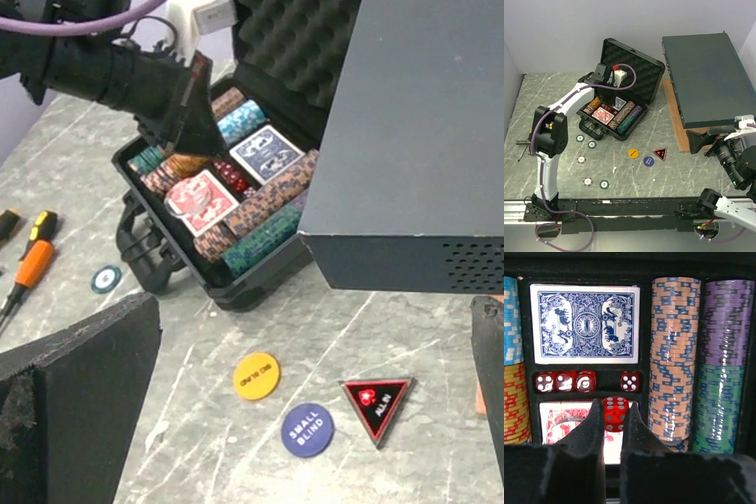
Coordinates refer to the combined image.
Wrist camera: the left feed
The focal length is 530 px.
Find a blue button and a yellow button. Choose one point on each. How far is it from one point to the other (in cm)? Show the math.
Blue button: at (307, 430), depth ≈ 47.5 cm
Yellow button: at (255, 378), depth ≈ 51.9 cm
Gap in the image plane ≈ 6.4 cm
Depth gap = 51.9 - 47.5 = 4.4 cm
Straight-line distance = √(gap in the image plane² + depth gap²) = √(6.4² + 4.4²) = 7.8 cm
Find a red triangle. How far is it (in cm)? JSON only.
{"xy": [376, 402], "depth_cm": 47.1}
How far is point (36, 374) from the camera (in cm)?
8.9
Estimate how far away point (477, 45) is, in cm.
23.9
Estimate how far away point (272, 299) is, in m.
0.571
